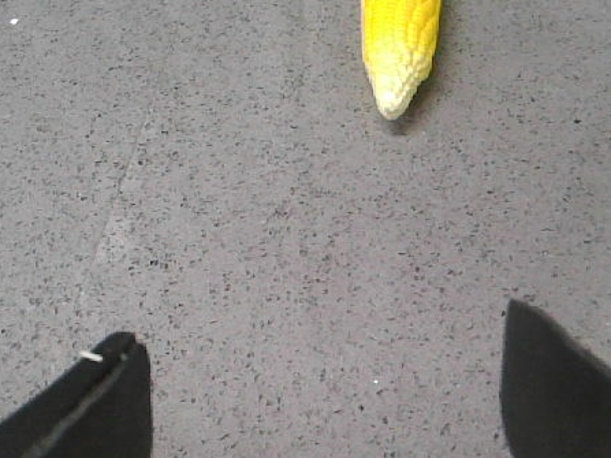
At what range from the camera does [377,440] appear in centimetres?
26.0

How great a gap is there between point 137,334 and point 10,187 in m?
0.116

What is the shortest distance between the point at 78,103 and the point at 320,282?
7.28 inches

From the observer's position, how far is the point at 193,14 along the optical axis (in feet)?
1.427

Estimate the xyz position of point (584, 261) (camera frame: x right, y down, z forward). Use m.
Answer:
(0.126, 0.015, 0.304)

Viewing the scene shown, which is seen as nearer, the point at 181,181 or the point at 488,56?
the point at 181,181

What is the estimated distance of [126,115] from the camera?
377 millimetres

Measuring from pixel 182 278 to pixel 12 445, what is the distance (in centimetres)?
22.9

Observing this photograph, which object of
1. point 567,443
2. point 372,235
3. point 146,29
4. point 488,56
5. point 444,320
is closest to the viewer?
point 567,443

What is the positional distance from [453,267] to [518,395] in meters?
0.198

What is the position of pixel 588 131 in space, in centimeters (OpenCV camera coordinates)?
(15.0, -5.2, 35.4)

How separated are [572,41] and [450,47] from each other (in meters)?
0.073

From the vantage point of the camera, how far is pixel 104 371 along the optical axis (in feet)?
0.322

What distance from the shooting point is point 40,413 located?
3.47 inches

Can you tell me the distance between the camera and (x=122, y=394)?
10.3 centimetres

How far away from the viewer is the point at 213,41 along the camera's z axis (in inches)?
16.41

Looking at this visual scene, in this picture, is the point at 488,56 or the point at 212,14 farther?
the point at 212,14

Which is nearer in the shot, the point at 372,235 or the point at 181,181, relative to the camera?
the point at 372,235

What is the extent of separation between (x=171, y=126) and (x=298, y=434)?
18.6 centimetres

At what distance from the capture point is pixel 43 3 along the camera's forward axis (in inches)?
17.62

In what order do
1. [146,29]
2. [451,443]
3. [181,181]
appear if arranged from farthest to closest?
[146,29]
[181,181]
[451,443]

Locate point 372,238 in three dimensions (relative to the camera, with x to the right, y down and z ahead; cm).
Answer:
(3.2, 0.4, 31.8)

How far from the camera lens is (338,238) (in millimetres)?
319
